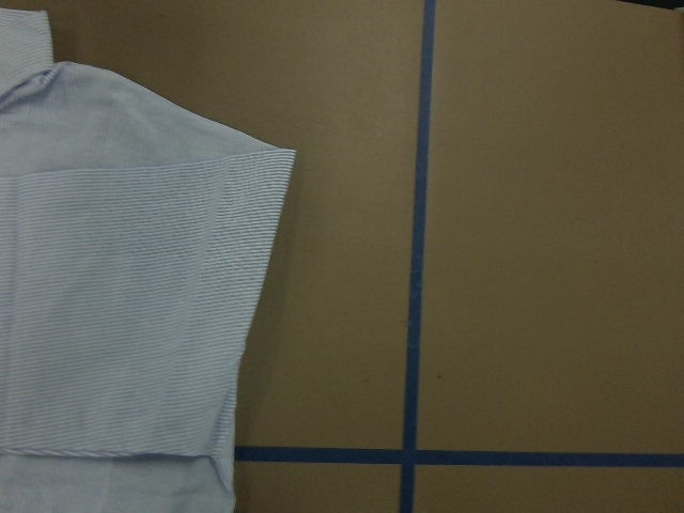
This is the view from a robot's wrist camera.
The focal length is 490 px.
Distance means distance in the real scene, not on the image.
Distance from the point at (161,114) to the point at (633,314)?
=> 40.4 centimeters
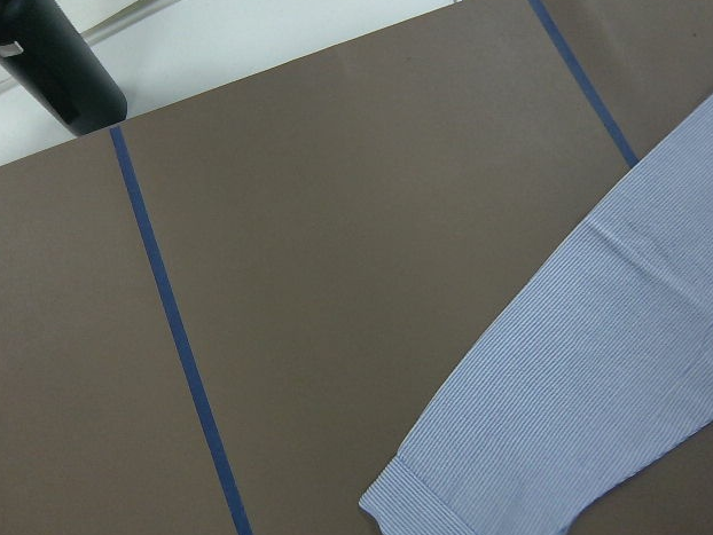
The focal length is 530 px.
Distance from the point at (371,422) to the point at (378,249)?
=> 13.6 centimeters
